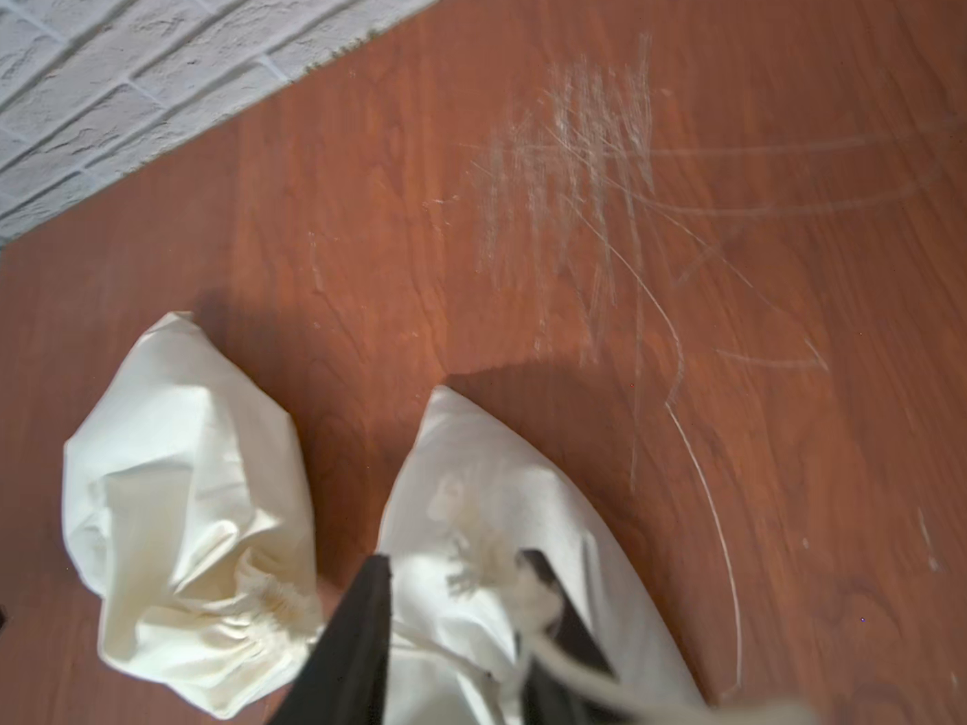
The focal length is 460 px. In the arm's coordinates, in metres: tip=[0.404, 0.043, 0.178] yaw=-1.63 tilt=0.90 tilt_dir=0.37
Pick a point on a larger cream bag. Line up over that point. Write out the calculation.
Larger cream bag: pixel (189, 529)
Where the gripper would land: (583, 537)
Offset right in the picture ≈ -0.199 m
Offset up in the picture ≈ -0.004 m
Picture right, in the arm's axes = (cos(yaw), sin(yaw)) = (cos(-1.63), sin(-1.63)) = (-0.059, -0.998)
Picture up, in the arm's axes = (-sin(yaw), cos(yaw)) = (0.998, -0.059)
Move = offset right × picture right + offset up × picture up = -0.199 × (-0.059, -0.998) + (-0.004) × (0.998, -0.059) = (0.008, 0.199) m
Goal = tip + move = (0.404, 0.043) + (0.008, 0.199) = (0.412, 0.242) m
Length of the move = √(0.008² + 0.199²) = 0.199 m
Lined up already (within 0.02 m)? 0.199 ≥ 0.02, so no
